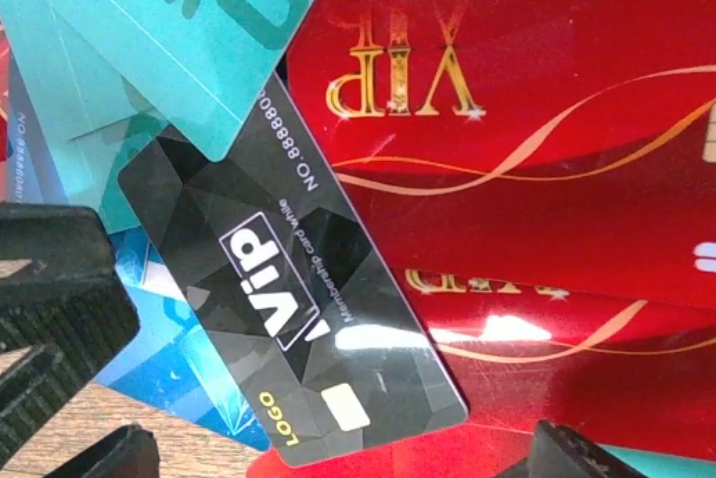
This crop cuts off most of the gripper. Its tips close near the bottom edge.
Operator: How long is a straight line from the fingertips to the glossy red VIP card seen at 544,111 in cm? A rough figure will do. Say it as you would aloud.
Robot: seven centimetres
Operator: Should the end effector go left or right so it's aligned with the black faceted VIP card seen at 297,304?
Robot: left
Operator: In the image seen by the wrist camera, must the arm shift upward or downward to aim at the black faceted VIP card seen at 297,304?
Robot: up
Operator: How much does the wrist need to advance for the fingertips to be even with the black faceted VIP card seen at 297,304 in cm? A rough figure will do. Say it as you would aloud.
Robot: three centimetres
